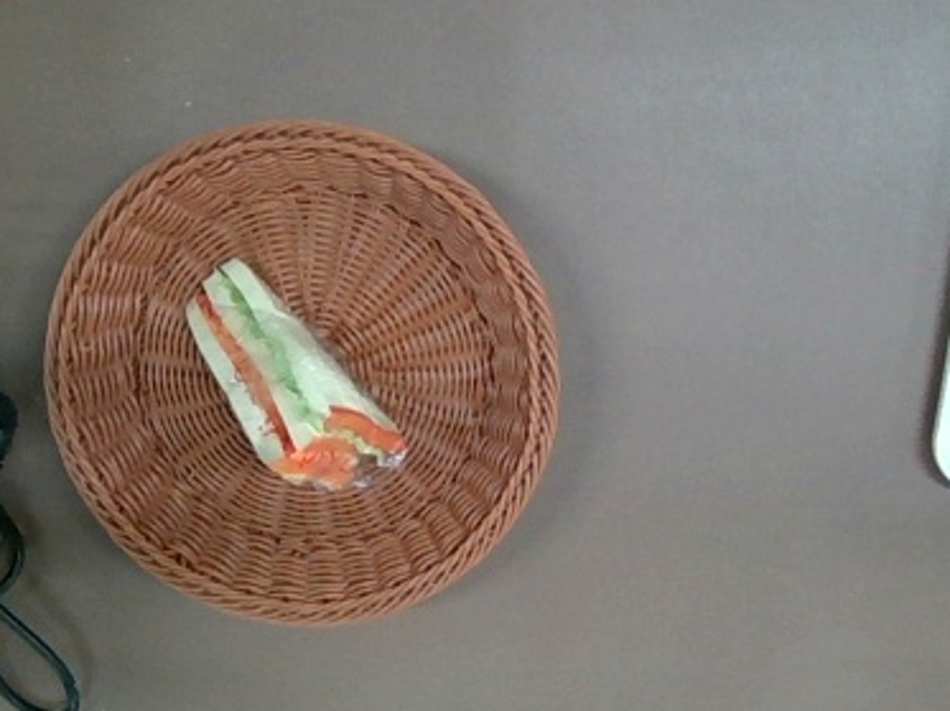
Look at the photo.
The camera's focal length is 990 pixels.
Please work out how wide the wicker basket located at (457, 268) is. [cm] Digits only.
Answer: 29.7
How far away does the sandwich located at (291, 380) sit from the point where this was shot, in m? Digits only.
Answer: 0.519
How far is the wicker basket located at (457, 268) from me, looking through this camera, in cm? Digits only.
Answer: 58.8
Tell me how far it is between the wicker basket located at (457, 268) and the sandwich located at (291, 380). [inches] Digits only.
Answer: 5.1
